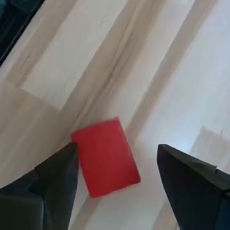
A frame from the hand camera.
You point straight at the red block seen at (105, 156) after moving 7 mm left and 6 mm down.
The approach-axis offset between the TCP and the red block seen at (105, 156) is 5 mm.
